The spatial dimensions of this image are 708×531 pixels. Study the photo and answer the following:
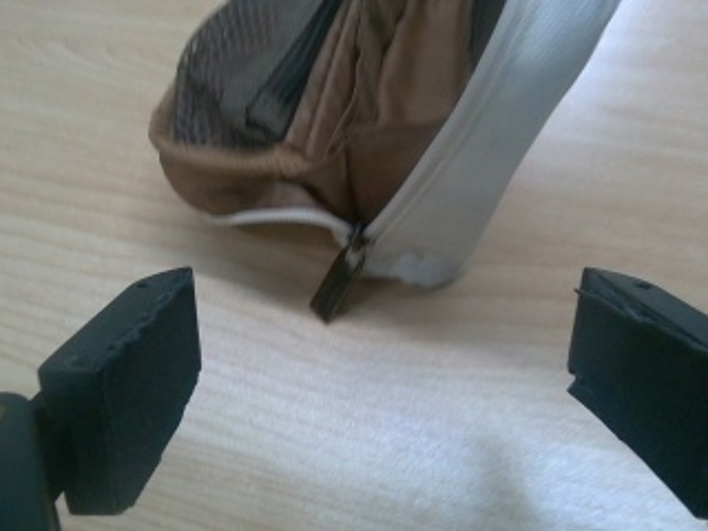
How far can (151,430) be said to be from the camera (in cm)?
7.5

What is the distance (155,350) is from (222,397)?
75 mm

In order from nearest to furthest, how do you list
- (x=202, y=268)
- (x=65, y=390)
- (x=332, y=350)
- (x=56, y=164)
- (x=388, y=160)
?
(x=65, y=390)
(x=388, y=160)
(x=332, y=350)
(x=202, y=268)
(x=56, y=164)

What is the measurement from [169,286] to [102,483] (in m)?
0.034

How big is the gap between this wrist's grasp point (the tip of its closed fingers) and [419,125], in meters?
0.044

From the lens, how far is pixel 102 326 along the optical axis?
0.238 feet

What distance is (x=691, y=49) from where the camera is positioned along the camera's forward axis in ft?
0.764

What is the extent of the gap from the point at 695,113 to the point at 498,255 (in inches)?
4.67

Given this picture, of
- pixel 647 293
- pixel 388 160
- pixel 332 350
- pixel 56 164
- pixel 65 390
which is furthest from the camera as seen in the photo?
pixel 56 164

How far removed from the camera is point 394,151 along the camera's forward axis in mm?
127

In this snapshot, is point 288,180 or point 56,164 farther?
point 56,164

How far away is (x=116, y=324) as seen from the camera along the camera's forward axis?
2.87 inches

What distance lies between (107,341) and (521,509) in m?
0.110

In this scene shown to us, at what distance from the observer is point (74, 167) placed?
210mm

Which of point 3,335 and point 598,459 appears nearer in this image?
point 598,459

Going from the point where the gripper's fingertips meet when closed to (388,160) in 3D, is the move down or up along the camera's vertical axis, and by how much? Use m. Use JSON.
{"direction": "up", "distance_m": 0.035}

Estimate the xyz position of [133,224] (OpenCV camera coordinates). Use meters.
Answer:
(-0.087, -0.016, 0.188)

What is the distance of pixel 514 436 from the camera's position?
0.135 meters

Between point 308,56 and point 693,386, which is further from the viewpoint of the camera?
point 308,56

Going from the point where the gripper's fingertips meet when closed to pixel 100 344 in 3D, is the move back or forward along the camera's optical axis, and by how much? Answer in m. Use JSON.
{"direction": "back", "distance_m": 0.045}

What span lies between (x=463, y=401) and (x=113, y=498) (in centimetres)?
10.0

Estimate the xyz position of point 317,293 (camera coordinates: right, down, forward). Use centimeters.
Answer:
(-1.2, 0.9, 16.0)

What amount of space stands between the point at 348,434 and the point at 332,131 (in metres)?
0.086

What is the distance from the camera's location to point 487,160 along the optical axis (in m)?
0.115

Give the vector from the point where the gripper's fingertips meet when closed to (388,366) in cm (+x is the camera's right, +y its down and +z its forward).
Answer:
(0.4, 2.5, 3.6)

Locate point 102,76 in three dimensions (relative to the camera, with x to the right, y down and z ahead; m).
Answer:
(-0.134, -0.101, 0.252)

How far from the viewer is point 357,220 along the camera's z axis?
0.474 ft
